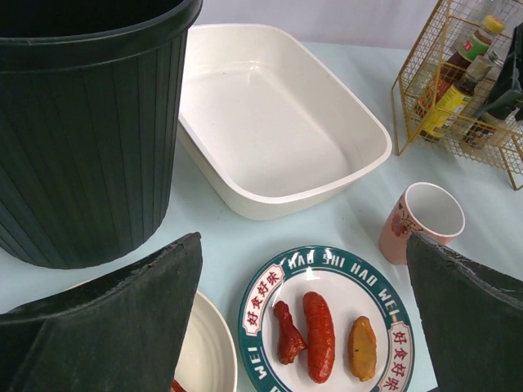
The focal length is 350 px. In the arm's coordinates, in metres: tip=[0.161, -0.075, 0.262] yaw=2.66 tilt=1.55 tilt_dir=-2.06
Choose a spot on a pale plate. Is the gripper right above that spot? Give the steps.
Pale plate: pixel (323, 269)
Where the gripper would land: (238, 370)
Gap right in the picture ≈ 0.092 m
Gap up in the picture ≈ 0.125 m
Picture right, in the arm's axes = (cos(yaw), sin(yaw)) = (cos(2.66), sin(2.66)) = (-0.886, 0.463)
Picture up, in the arm's axes = (-sin(yaw), cos(yaw)) = (-0.463, -0.886)
Move = gap right * picture right + gap up * picture up = 0.092 * (-0.886, 0.463) + 0.125 * (-0.463, -0.886) = (-0.139, -0.068) m
New position = tip + move = (0.161, -0.075) + (-0.139, -0.068) = (0.022, -0.143) m
Length of the move = sqrt((-0.139)^2 + (-0.068)^2) = 0.155 m
Lined up (within 0.02 m)? 0.155 >= 0.02, so no
